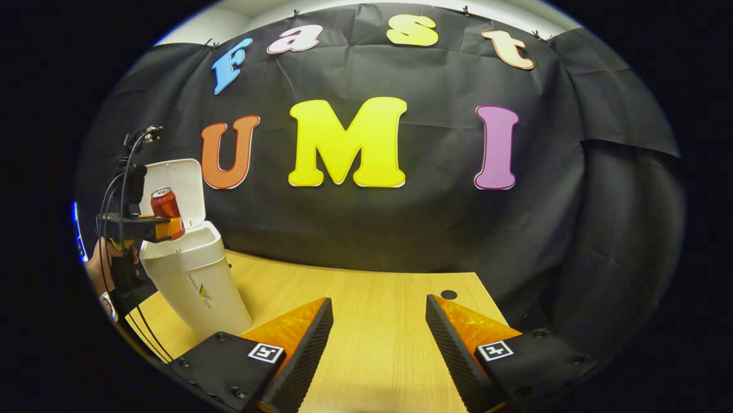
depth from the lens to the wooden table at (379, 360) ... 33.3 centimetres
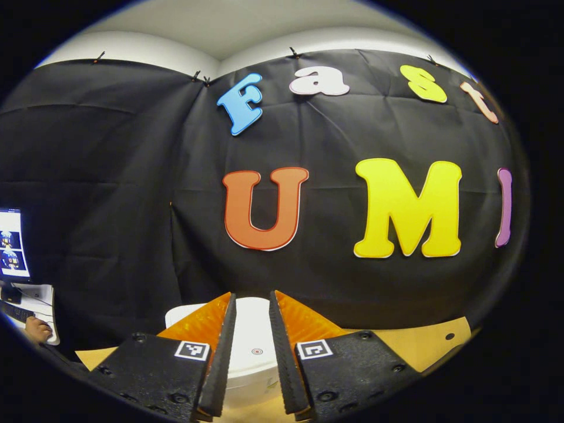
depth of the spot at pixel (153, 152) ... 62.1 centimetres
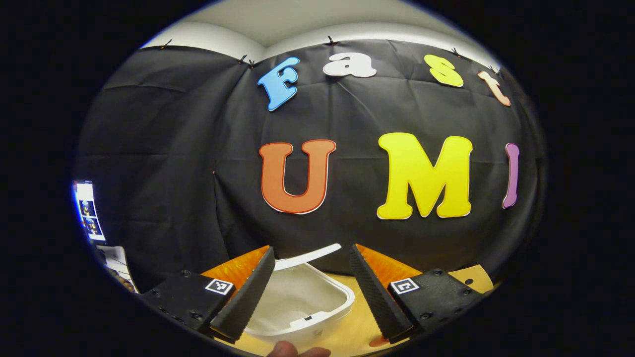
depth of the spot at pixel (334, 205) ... 51.4 centimetres
